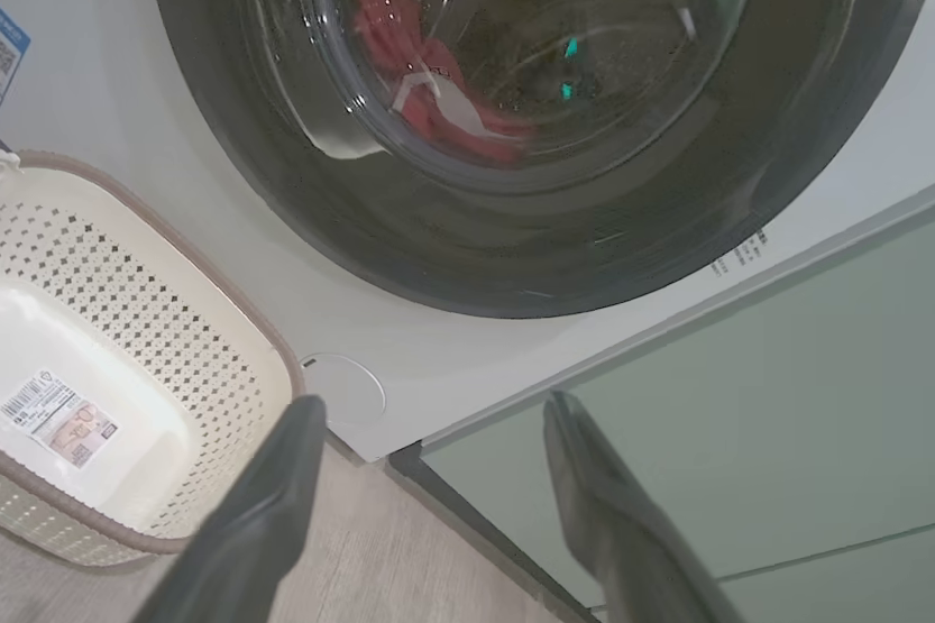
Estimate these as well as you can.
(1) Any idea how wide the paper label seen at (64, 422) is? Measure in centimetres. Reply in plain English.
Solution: For the paper label seen at (64, 422), the width is 5.5 centimetres.
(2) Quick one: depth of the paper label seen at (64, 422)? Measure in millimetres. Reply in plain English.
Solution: In this image, the depth of the paper label seen at (64, 422) is roughly 501 millimetres.
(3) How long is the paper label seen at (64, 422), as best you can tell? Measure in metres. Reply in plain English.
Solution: The overall length of the paper label seen at (64, 422) works out to 0.085 metres.
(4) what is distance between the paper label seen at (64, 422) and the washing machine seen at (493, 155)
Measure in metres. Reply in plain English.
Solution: The segment joining the paper label seen at (64, 422) and the washing machine seen at (493, 155) has a length of 0.470 metres.
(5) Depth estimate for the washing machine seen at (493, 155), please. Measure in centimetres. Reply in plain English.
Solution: The washing machine seen at (493, 155) sits 51.6 centimetres from the camera.
